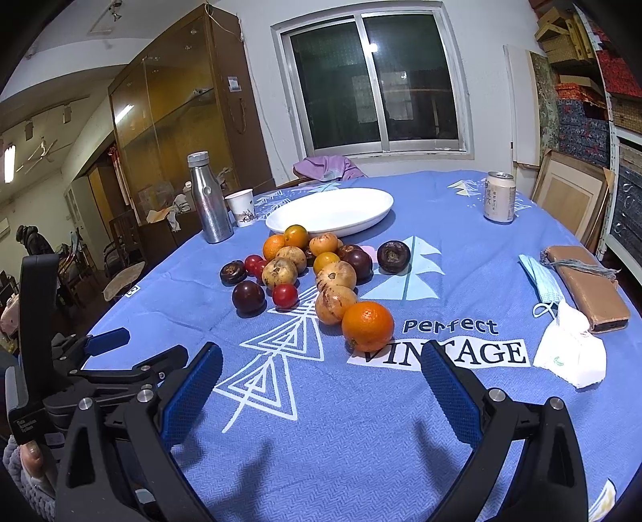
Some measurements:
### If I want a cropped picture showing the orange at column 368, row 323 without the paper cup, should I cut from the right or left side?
left

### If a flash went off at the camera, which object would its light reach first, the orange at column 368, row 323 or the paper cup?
the orange

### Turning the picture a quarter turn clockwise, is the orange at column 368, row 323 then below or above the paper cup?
below

